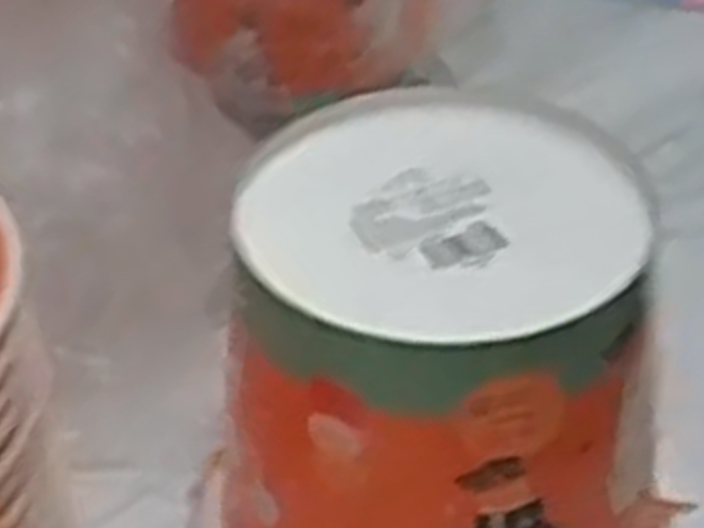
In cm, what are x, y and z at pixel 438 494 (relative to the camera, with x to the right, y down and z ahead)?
(2.6, 7.0, 47.3)

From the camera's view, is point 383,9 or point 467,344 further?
point 383,9

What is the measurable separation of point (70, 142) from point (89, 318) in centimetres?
6.6

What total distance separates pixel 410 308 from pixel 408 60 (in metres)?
0.31

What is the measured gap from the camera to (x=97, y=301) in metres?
0.57

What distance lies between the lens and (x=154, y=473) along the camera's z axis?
57.7cm

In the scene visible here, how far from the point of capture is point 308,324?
0.45 meters

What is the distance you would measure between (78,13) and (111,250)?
9.9cm

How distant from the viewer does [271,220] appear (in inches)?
18.81

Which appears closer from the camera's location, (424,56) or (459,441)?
(459,441)

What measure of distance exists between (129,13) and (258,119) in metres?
0.14

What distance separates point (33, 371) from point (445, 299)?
13.3 centimetres

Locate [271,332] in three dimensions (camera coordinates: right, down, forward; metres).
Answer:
(-0.024, 0.020, 0.462)

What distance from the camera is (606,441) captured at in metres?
0.49

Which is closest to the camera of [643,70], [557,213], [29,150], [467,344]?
[467,344]

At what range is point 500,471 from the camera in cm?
46.9

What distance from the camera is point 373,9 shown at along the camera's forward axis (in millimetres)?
710

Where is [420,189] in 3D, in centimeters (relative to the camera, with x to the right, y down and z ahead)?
(2.2, -2.5, 51.4)

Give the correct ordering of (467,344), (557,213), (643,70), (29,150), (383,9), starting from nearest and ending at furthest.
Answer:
1. (467,344)
2. (557,213)
3. (29,150)
4. (383,9)
5. (643,70)

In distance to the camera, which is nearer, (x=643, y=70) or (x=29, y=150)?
(x=29, y=150)

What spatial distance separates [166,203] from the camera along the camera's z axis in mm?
590

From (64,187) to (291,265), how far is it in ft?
0.44

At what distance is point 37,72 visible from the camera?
579 mm
